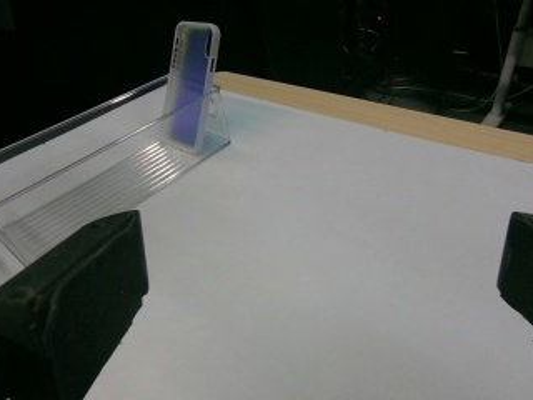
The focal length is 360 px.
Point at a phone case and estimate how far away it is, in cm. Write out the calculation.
Pixel: (197, 35)
Edges: (180, 147), (199, 22)
Size in pixels = sqrt((199 - 180)^2 + (147 - 22)^2) = 126 px
Actual size: about 14.4 cm
Depth = focal length * actual size / size in pixels = 360 * 14.4 / 126 = 41.1 cm
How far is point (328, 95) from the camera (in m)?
0.564
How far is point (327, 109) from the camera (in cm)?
52.7
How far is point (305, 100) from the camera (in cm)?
55.7
